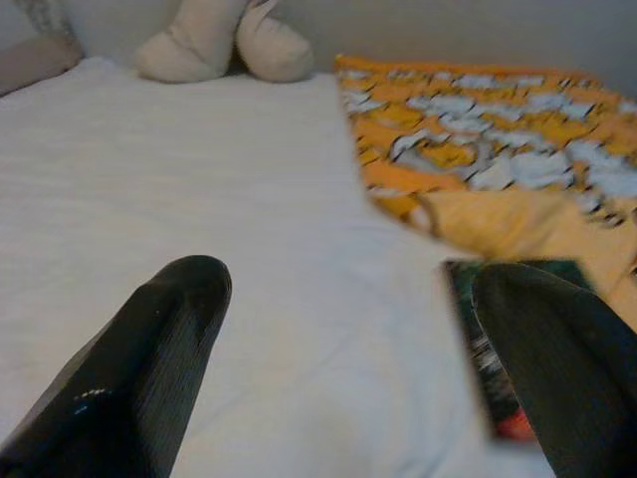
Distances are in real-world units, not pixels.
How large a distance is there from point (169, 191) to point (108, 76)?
0.678 meters

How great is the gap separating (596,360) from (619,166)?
29.66 inches

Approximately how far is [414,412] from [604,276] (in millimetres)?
243

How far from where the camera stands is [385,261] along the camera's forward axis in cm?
44.7

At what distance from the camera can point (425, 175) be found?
23.59 inches

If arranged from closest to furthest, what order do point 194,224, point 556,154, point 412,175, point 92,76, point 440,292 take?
point 440,292 < point 194,224 < point 412,175 < point 556,154 < point 92,76

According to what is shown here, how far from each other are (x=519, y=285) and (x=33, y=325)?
40.3cm

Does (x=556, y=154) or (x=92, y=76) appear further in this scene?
(x=92, y=76)

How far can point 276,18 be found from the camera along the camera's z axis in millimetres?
1023

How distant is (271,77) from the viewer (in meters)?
1.027

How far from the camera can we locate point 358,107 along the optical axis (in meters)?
0.866

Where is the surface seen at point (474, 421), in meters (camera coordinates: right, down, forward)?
(0.111, 0.134, 0.298)

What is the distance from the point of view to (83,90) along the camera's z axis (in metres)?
0.925

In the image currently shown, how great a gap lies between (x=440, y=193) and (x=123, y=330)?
49.3cm

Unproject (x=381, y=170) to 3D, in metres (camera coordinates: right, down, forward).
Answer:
(0.088, -0.102, 0.611)

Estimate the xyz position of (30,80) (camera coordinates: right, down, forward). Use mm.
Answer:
(-688, -373, 950)

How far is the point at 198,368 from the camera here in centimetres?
8.3

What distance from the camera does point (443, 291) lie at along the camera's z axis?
408 millimetres

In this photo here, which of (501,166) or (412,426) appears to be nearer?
(412,426)

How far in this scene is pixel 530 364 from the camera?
0.265ft

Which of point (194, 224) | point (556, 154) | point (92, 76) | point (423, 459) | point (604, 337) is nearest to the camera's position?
point (604, 337)

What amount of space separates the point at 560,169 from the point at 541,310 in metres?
0.666

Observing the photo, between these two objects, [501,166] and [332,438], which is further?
[501,166]
